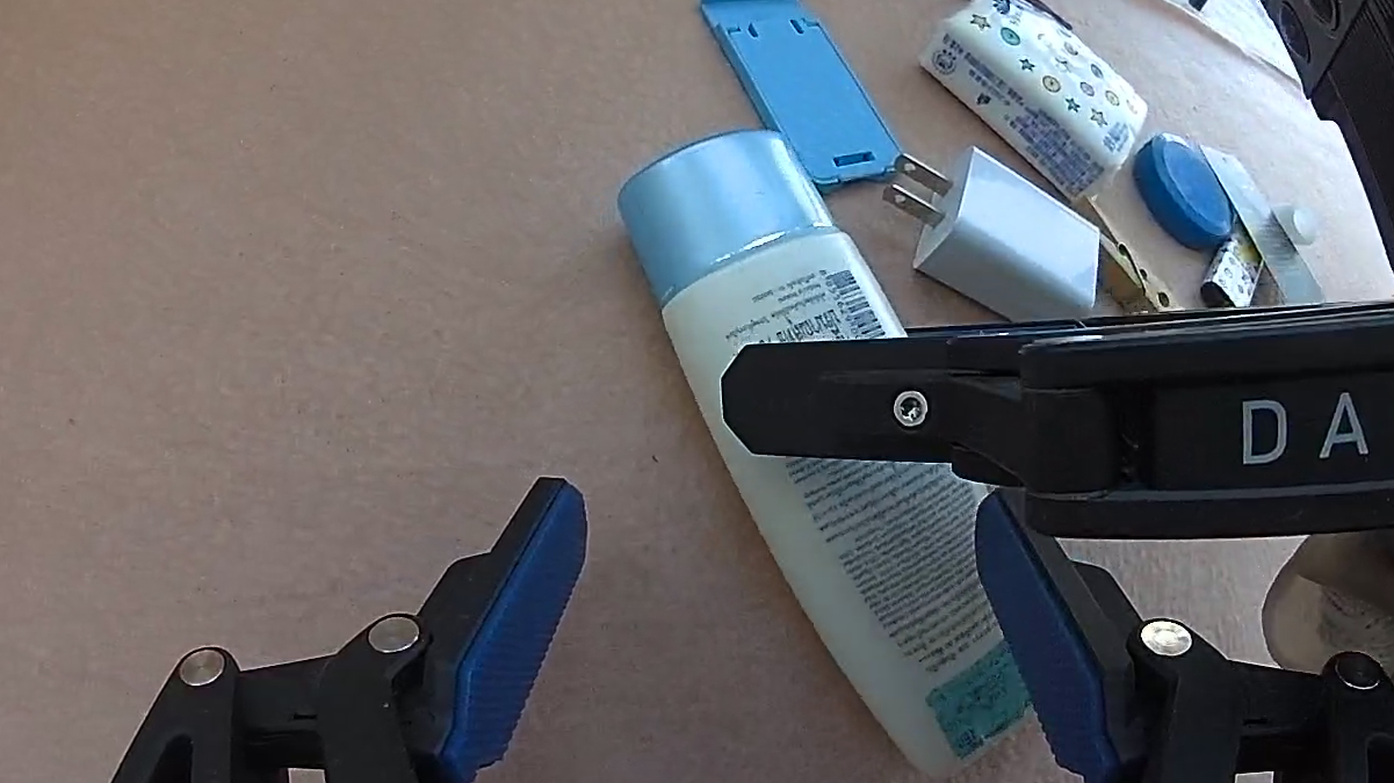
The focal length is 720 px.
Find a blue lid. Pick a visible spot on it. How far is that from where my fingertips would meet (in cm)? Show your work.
Where the fingertips would meet: pixel (780, 487), depth ≈ 13.1 cm
Blue lid: pixel (721, 197), depth ≈ 14.3 cm
Forward = object depth − fingertip depth = 14.3 − 13.1 = 1.2 cm
Right of the fingertips ≈ -1.2 cm
Down from the fingertips ≈ -5.6 cm
Total distance = √(forward² + right² + down²) = √(1.2² + (-1.2)² + (-5.6)²) = 5.9 cm
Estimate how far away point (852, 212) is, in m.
0.193
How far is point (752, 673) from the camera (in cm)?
13.0
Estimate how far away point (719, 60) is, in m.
0.203
